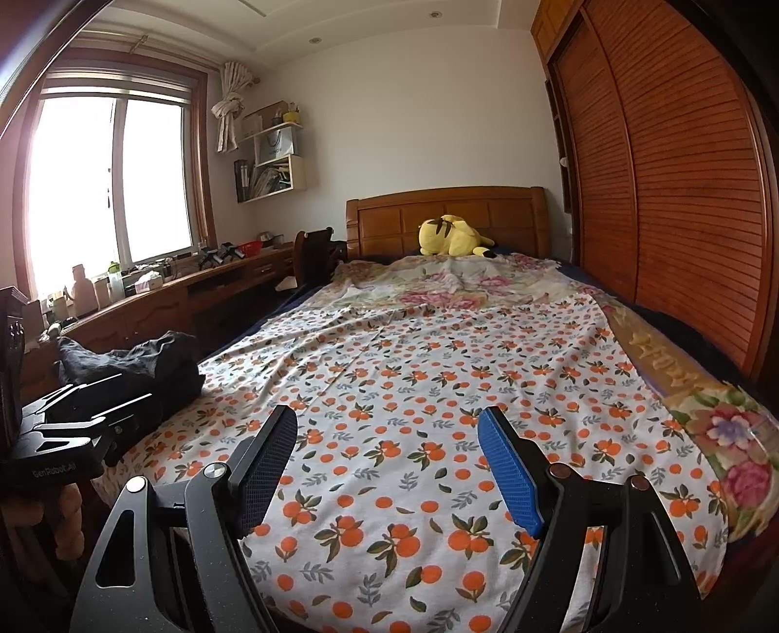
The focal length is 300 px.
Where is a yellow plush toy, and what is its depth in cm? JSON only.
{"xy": [444, 236], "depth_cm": 167.5}
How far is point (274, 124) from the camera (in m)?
1.72
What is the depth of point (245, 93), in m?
1.75
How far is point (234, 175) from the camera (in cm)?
183.2
